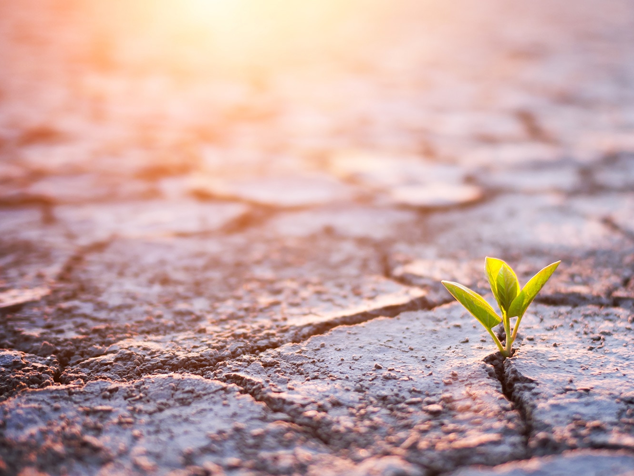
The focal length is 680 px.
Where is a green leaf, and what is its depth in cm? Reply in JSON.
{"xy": [531, 290], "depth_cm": 33.5}
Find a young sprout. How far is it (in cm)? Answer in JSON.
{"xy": [503, 297], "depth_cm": 33.7}
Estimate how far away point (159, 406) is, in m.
0.32
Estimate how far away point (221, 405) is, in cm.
31.9
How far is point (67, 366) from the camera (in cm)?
34.8
